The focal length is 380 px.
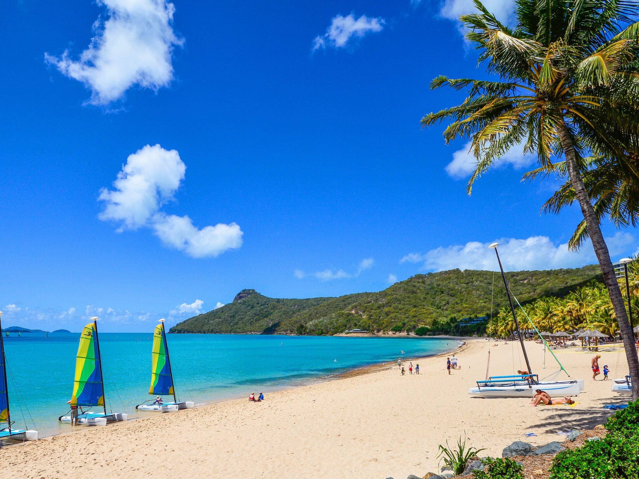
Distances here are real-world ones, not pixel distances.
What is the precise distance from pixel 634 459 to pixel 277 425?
13.3 m

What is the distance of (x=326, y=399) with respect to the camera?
22668 millimetres

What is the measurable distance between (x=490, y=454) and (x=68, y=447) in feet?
50.4

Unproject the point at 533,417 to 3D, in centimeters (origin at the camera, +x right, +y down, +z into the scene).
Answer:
(770, 643, 1409)

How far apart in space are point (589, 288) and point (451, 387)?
182ft

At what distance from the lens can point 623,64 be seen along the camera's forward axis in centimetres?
858

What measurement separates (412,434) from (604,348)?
38.9m

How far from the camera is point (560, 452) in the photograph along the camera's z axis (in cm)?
613

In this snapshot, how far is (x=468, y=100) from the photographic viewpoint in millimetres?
11374

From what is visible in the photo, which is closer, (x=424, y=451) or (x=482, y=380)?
(x=424, y=451)

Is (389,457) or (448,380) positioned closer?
(389,457)

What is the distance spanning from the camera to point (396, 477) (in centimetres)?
909

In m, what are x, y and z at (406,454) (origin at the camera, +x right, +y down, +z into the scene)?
(2.44, 6.13, 10.91)

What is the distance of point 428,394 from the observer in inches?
873

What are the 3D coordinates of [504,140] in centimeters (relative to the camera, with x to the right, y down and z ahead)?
(509, -275, 1077)

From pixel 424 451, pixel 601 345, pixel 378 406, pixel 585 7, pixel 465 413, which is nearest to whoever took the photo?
pixel 585 7

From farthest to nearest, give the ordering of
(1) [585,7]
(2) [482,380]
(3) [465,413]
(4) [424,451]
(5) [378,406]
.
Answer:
(2) [482,380]
(5) [378,406]
(3) [465,413]
(4) [424,451]
(1) [585,7]

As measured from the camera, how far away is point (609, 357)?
33078 mm

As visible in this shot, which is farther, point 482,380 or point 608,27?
point 482,380

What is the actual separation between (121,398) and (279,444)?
22220mm

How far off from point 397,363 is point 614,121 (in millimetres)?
45925

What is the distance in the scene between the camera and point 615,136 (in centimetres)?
983

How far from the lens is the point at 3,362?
1523cm
